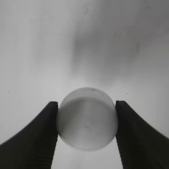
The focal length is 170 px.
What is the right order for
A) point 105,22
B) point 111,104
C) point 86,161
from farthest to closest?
point 86,161 → point 105,22 → point 111,104

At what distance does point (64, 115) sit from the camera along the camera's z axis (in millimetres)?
102

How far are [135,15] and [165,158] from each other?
0.101 m

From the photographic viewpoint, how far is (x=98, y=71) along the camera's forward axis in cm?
14.7

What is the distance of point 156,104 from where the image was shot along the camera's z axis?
0.496 ft

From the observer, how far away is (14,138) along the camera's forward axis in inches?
3.05

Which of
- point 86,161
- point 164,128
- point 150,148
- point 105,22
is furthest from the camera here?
point 86,161

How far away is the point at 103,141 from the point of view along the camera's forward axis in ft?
0.345

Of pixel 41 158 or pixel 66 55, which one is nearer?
pixel 41 158

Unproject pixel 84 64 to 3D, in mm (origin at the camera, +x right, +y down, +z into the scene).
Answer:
(0, -17, 146)

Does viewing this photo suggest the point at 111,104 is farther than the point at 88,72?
No

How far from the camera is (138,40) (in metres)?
0.132

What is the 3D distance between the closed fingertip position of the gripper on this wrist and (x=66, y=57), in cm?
5.3

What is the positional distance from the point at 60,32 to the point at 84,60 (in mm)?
29

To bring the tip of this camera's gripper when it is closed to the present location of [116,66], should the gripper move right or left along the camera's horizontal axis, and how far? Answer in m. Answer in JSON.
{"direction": "right", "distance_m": 0.024}

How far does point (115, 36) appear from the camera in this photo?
0.438 ft

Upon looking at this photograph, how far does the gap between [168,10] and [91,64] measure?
7.0 cm

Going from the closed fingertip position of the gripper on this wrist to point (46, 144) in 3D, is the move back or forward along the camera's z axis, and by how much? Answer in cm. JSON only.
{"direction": "back", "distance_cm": 3.3}

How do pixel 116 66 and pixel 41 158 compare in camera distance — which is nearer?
pixel 41 158

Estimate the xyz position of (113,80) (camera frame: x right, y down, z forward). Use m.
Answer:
(0.025, -0.003, 0.148)

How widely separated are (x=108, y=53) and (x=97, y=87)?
1.25 inches

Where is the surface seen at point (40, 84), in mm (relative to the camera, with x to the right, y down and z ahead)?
(-40, 0, 161)

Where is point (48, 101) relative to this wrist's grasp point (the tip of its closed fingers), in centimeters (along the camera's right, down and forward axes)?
(-3.6, -0.5, 4.6)

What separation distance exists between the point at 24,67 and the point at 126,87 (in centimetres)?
9.2

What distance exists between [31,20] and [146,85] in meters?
0.109

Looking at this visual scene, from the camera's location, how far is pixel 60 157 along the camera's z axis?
0.194 meters

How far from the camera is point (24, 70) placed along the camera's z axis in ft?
0.520
